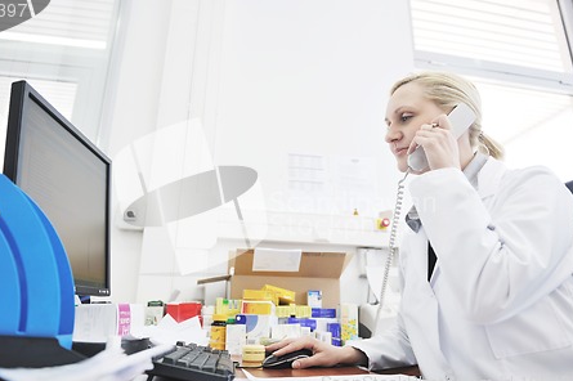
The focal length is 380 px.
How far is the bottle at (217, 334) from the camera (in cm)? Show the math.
Endpoints: (218, 314), (217, 350)
Real size ≈ 8.7 cm
Size in the image = √((218 − 217)² + (350 − 314)²) = 36 px
Depth = focal length × real size ÷ size in the image = 380 × 8.7 ÷ 36 = 91.8 cm
